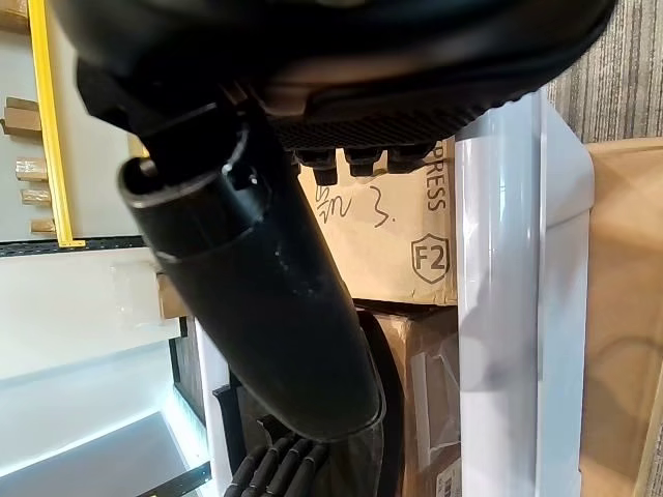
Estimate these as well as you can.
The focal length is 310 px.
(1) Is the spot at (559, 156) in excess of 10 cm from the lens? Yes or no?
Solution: Yes
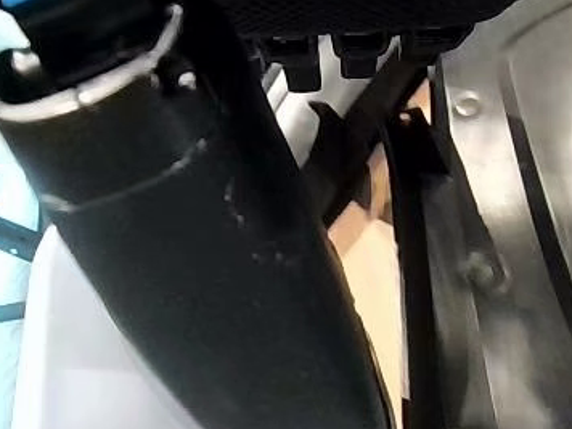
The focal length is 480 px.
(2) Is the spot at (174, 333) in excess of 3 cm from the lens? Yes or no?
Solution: Yes
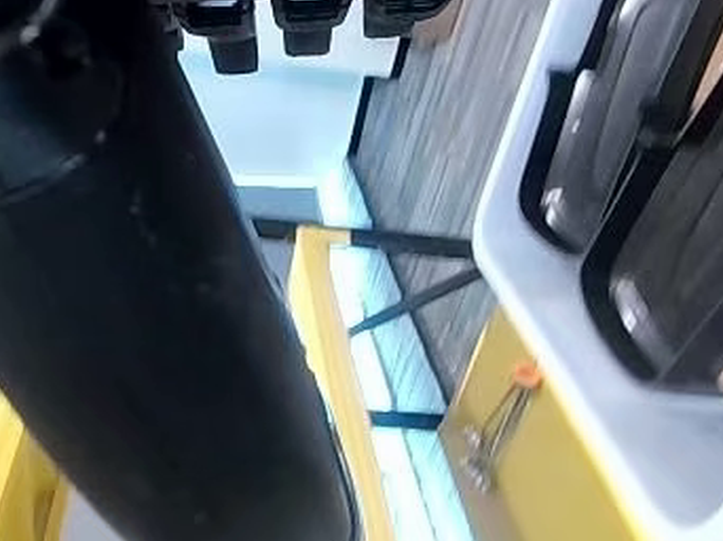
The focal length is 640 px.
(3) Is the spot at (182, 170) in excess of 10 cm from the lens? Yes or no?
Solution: No
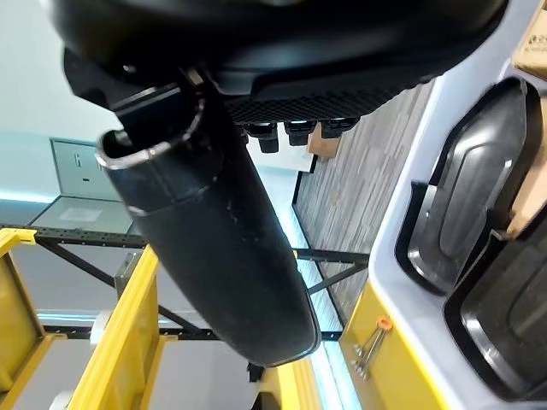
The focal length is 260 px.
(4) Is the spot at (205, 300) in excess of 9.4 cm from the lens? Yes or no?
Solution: No
